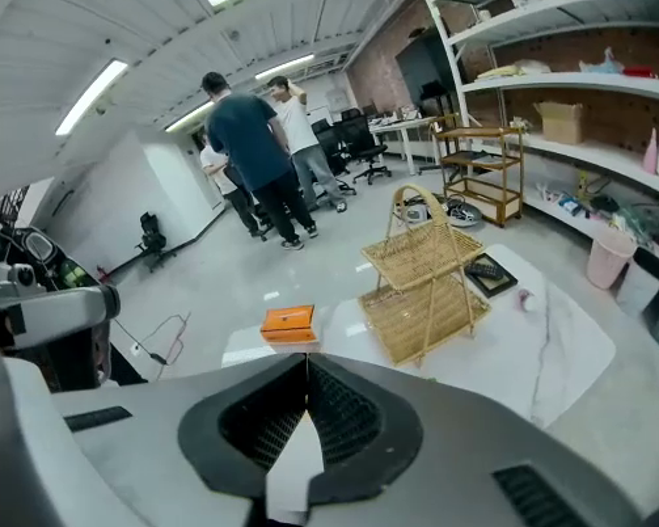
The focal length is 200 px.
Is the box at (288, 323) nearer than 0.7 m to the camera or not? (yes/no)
Yes

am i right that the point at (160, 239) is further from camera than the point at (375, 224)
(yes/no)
Yes

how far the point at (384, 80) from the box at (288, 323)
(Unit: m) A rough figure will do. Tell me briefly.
Close to 4.6 m.

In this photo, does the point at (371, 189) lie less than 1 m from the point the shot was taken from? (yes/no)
No

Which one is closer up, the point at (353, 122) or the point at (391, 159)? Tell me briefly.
Should be the point at (353, 122).

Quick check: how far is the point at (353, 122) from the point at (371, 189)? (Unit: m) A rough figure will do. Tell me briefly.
Just about 1.3 m.

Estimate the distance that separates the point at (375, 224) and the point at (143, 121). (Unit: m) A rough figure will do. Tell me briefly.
Looks like 5.0 m.

